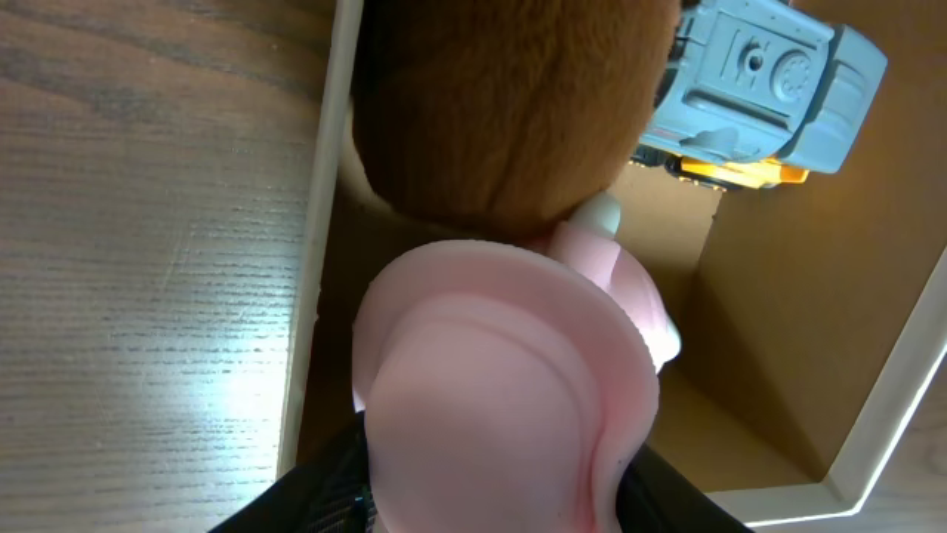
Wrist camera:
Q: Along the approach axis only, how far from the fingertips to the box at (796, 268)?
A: Approx. 9.6 centimetres.
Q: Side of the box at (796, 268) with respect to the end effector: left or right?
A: That's right.
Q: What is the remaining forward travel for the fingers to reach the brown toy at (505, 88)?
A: Around 3.7 centimetres forward.
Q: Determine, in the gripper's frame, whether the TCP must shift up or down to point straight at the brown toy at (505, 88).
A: In the gripper frame, the vertical direction toward the brown toy at (505, 88) is up.
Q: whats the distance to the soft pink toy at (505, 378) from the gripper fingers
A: The fingertips are 2.4 centimetres from the soft pink toy at (505, 378).
